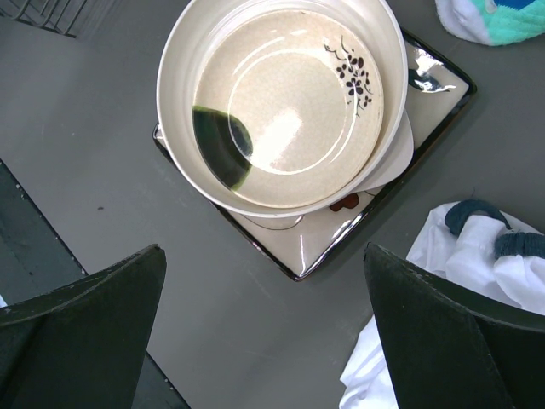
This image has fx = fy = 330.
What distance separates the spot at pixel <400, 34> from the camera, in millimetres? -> 226mm.
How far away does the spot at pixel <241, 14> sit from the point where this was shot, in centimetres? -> 27.2cm.
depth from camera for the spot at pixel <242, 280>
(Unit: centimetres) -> 31.9cm.
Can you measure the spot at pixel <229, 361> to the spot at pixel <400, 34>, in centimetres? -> 31.2cm.
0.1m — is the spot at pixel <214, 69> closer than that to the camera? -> Nope.
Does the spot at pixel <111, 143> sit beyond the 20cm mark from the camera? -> Yep.
